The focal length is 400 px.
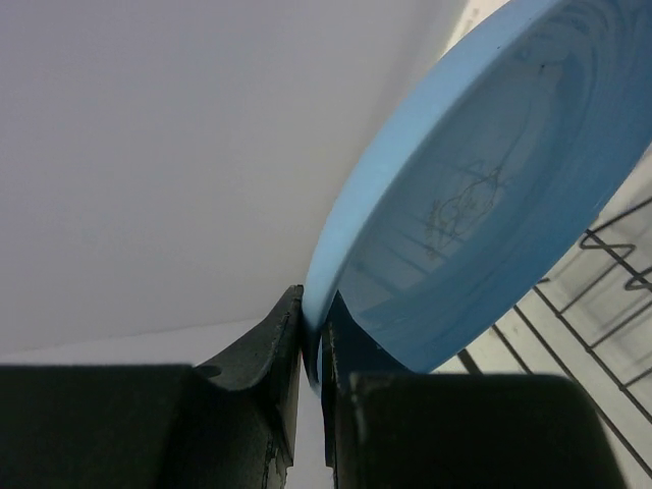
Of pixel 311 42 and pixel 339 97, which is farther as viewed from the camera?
pixel 339 97

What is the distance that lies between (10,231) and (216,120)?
0.235m

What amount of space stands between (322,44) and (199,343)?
0.479 m

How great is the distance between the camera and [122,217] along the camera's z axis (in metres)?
0.436

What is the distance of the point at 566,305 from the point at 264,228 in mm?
368

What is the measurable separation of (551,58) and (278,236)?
453 mm

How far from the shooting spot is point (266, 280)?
2.063 ft

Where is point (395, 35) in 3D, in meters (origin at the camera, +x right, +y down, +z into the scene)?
(0.065, -0.220, 0.408)

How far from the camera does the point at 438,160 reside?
0.489 ft

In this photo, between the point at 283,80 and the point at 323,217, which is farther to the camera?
the point at 323,217

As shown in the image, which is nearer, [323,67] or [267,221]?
[323,67]

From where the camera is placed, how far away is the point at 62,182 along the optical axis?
0.379m

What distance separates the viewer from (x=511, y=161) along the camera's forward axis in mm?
175

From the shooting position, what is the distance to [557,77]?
0.494 ft

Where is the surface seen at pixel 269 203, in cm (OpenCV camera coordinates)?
(-8.1, -5.7, 51.1)

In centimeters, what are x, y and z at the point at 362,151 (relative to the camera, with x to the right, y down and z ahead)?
(3.8, -12.3, 50.7)

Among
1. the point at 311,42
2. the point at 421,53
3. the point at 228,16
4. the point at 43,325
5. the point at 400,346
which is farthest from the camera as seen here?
the point at 43,325

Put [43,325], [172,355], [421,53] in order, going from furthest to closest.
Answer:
[172,355] → [43,325] → [421,53]

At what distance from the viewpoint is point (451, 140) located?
5.76 inches

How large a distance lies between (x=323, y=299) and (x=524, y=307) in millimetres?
296

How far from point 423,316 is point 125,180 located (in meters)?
0.342

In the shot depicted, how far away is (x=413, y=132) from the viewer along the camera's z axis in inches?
3.51

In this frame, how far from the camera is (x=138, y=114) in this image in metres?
0.362
